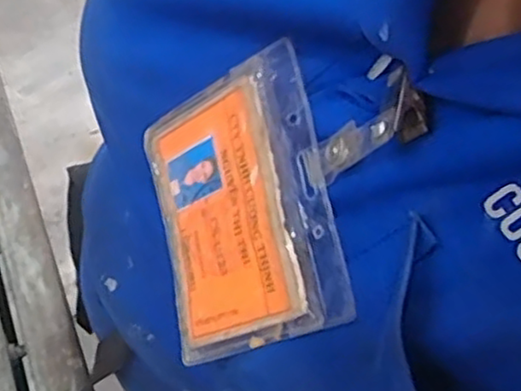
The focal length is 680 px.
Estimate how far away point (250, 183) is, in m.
0.254
